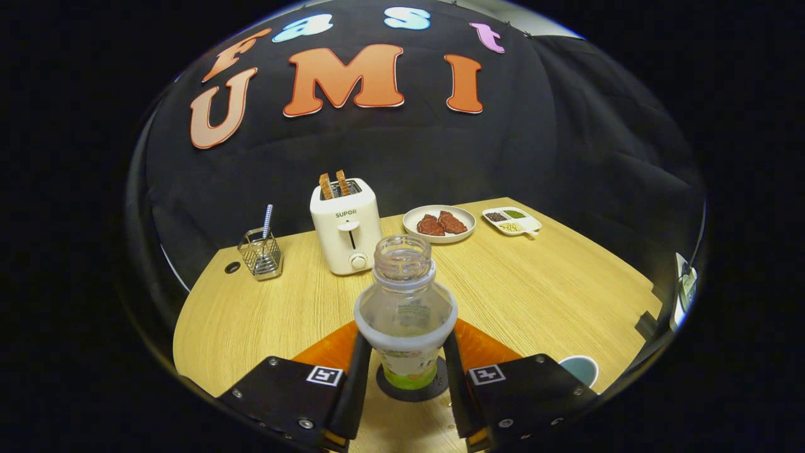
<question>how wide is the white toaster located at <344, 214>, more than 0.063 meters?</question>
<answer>yep</answer>
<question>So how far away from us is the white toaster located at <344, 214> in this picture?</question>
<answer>33.0 centimeters</answer>
